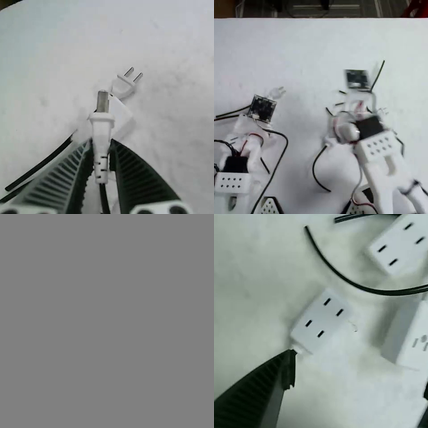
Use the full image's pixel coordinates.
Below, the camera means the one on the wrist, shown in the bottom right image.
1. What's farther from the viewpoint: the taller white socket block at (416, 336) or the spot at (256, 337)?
the spot at (256, 337)
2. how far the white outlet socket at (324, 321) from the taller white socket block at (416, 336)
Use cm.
6.8 cm
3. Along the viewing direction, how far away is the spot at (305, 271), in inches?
8.0 in
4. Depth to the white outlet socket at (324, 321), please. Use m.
0.193 m
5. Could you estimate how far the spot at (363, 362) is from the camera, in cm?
20.7 cm
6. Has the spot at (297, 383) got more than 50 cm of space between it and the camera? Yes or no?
no
